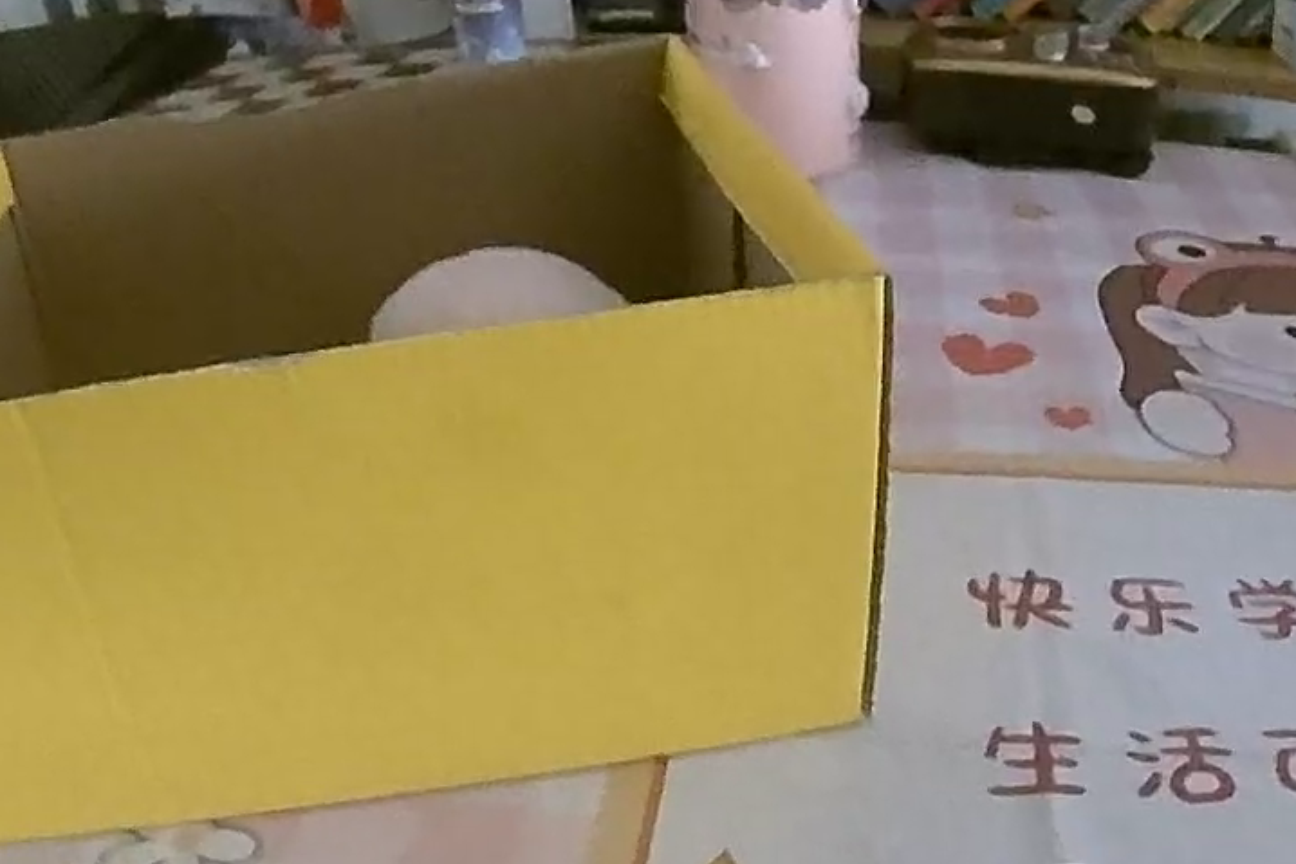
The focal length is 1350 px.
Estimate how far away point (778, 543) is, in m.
0.290
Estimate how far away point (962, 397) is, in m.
0.456
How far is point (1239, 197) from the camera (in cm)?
61.2
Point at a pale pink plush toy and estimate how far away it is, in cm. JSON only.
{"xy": [490, 285], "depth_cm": 37.8}
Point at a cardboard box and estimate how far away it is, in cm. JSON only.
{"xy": [129, 545], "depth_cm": 26.3}
